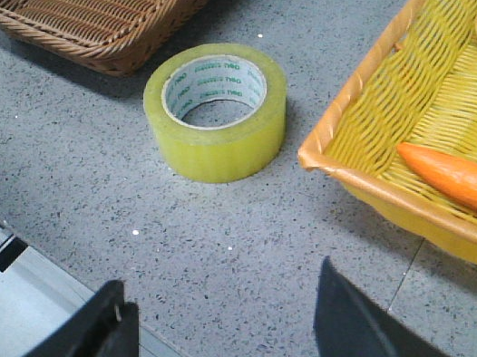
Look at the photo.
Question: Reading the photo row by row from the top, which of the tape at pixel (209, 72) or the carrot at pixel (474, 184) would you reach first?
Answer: the tape

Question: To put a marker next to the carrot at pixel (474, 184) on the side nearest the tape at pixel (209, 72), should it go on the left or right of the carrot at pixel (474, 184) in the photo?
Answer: left

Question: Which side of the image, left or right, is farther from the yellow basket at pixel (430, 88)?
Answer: left

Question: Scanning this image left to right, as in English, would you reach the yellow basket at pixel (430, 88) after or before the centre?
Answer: after

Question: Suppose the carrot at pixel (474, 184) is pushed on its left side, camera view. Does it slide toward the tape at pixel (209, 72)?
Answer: no

